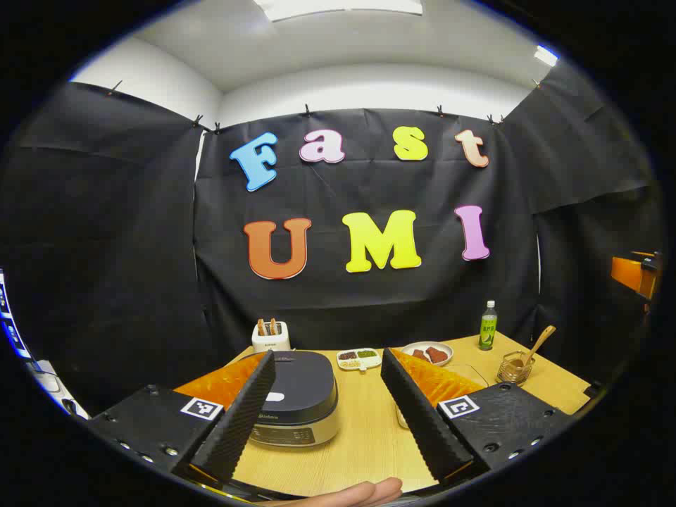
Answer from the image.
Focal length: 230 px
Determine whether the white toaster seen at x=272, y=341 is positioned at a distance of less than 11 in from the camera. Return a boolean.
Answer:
false
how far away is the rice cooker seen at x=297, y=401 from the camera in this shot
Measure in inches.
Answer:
10.8 in
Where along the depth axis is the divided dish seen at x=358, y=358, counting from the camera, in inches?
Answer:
28.4 in
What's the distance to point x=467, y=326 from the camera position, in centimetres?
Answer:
89.6 cm
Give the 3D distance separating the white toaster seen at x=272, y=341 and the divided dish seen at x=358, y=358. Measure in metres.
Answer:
0.315 m
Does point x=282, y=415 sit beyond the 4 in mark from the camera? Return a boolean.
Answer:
true
